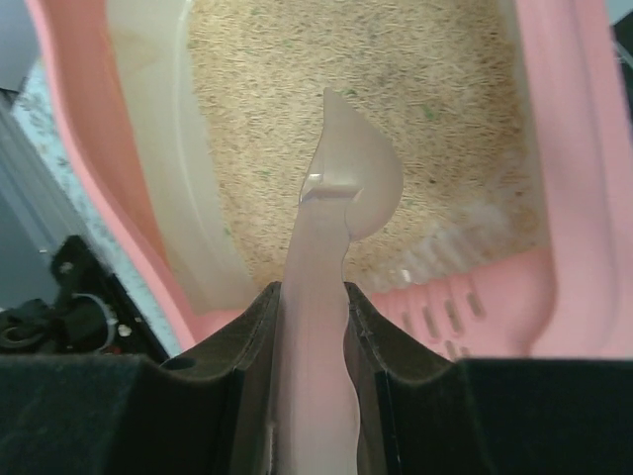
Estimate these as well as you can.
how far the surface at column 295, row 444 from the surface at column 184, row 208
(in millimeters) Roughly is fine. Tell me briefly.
Best guess: 239 millimeters.
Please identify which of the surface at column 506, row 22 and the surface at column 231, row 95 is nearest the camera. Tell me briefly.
Should be the surface at column 506, row 22.
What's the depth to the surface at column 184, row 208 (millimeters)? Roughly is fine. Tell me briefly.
Close to 305 millimeters.
